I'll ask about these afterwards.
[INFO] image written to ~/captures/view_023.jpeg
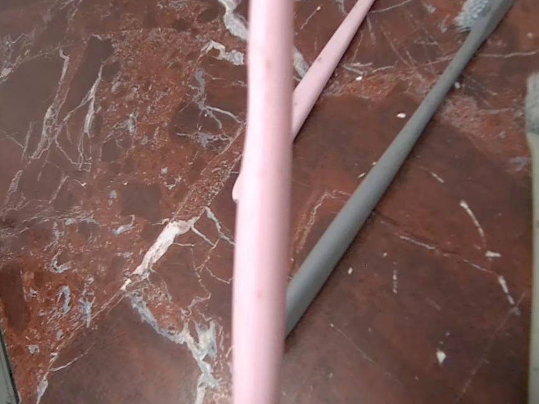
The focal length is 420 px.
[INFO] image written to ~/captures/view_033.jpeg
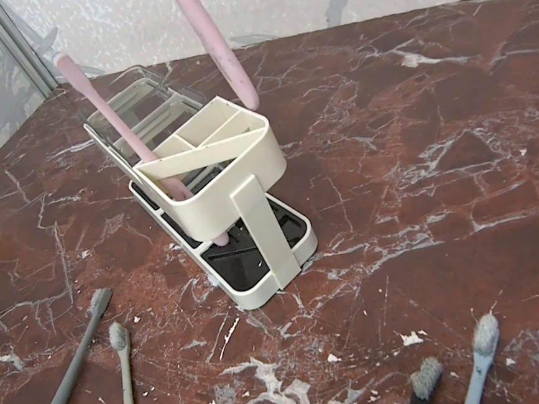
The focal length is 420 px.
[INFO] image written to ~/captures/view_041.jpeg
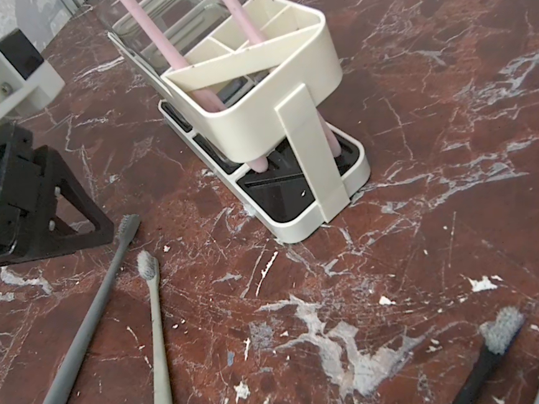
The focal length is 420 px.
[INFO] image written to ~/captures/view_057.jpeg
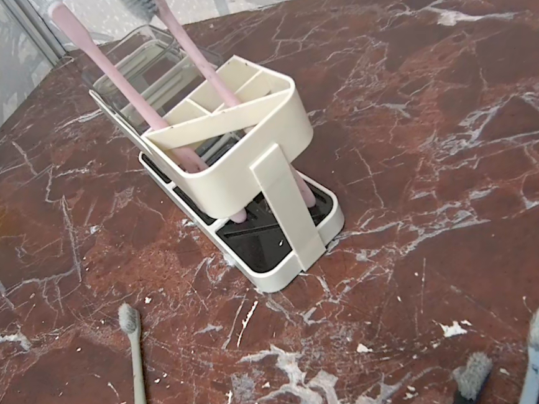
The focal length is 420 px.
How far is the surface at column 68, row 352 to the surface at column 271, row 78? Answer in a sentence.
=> Going straight from the surface at column 68, row 352 to the surface at column 271, row 78 covers 25.4 cm.
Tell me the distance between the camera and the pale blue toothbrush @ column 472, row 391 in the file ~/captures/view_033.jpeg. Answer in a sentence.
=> Seen from the camera, the pale blue toothbrush @ column 472, row 391 in the file ~/captures/view_033.jpeg lies at a depth of 23.0 cm.
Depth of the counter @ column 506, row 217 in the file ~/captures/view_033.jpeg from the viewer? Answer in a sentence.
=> The distance from the camera to the counter @ column 506, row 217 in the file ~/captures/view_033.jpeg comes out to 29.8 cm.
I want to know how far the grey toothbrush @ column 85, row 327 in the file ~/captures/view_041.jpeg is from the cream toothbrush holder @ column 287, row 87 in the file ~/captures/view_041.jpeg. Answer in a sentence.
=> The grey toothbrush @ column 85, row 327 in the file ~/captures/view_041.jpeg and the cream toothbrush holder @ column 287, row 87 in the file ~/captures/view_041.jpeg sit about 22.1 cm from each other.
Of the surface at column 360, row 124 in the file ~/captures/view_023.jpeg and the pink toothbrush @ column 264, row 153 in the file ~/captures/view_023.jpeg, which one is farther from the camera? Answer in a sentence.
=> Of the pink toothbrush @ column 264, row 153 in the file ~/captures/view_023.jpeg and the surface at column 360, row 124 in the file ~/captures/view_023.jpeg, the one sitting further away is the surface at column 360, row 124 in the file ~/captures/view_023.jpeg.
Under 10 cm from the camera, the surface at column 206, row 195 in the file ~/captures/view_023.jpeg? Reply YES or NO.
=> NO
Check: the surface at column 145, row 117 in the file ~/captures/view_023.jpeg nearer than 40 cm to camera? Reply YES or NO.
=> YES
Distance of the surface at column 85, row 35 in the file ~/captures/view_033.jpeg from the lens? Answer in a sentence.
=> The surface at column 85, row 35 in the file ~/captures/view_033.jpeg is at a depth of 73.3 cm.
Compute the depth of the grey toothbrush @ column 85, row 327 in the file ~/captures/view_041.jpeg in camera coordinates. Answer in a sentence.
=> The grey toothbrush @ column 85, row 327 in the file ~/captures/view_041.jpeg lies at roughly 30.4 cm from the camera.
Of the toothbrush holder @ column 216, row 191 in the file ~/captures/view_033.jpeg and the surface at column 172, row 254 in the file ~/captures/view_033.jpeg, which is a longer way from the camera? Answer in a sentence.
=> Of the two, the toothbrush holder @ column 216, row 191 in the file ~/captures/view_033.jpeg and the surface at column 172, row 254 in the file ~/captures/view_033.jpeg, the farther is the surface at column 172, row 254 in the file ~/captures/view_033.jpeg.
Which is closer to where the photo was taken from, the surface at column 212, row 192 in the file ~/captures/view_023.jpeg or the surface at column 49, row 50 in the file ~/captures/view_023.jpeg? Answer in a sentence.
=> Depth-wise, of the surface at column 212, row 192 in the file ~/captures/view_023.jpeg and the surface at column 49, row 50 in the file ~/captures/view_023.jpeg, the nearer is the surface at column 212, row 192 in the file ~/captures/view_023.jpeg.
